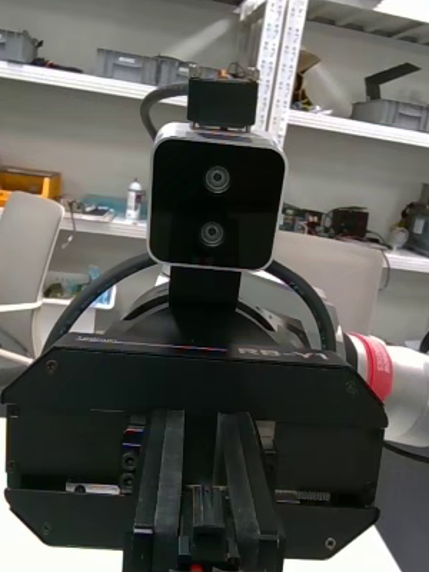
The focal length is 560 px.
[INFO] pixel (403, 32) depth: 2.66 m.
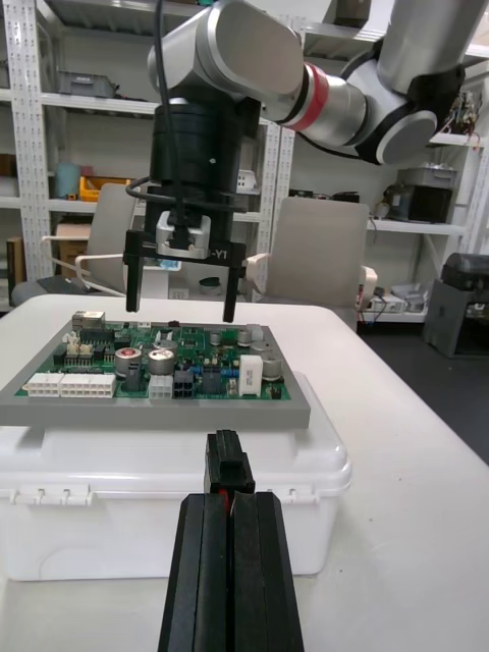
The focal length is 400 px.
[INFO] pixel (68, 385) depth: 0.24 m.
